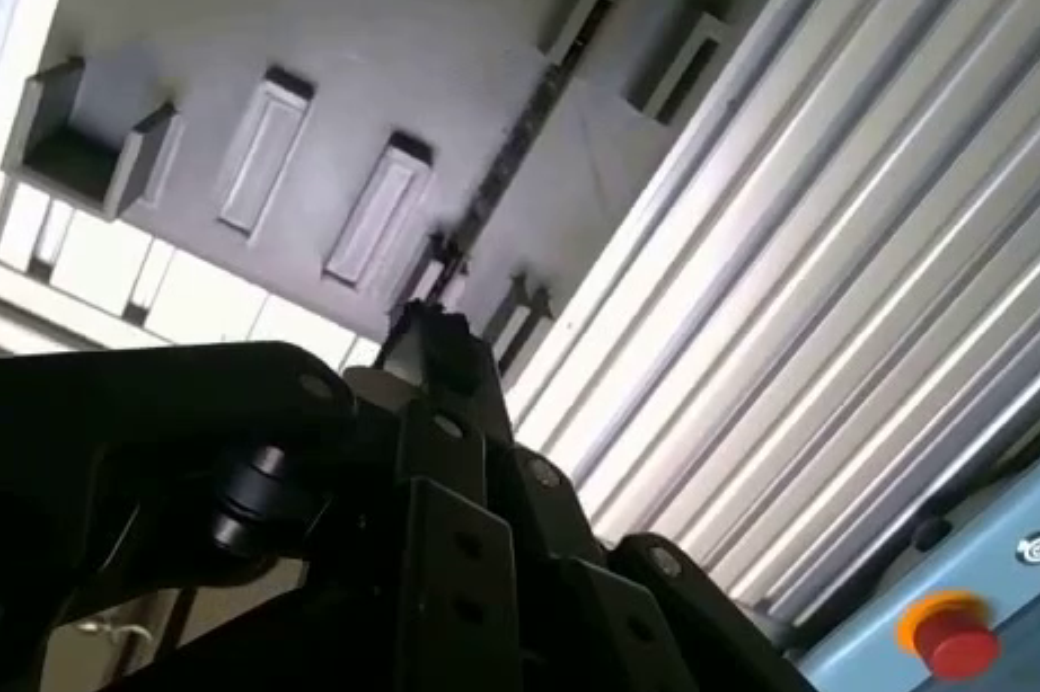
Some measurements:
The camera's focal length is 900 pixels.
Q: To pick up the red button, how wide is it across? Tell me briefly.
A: About 2.7 cm across.
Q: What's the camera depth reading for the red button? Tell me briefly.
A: Looks like 35.4 cm.
